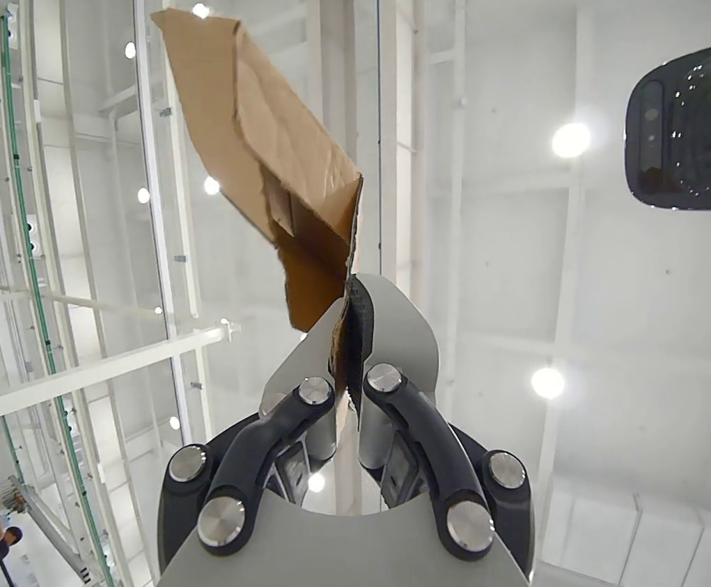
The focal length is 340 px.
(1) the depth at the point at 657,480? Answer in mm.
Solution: 3119 millimetres
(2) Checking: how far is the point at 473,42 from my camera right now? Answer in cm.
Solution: 270 centimetres
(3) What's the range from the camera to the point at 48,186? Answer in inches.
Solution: 161 inches
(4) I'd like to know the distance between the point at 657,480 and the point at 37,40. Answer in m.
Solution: 8.77 metres
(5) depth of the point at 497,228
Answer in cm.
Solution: 315 centimetres
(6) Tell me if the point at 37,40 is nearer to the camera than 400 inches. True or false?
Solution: True
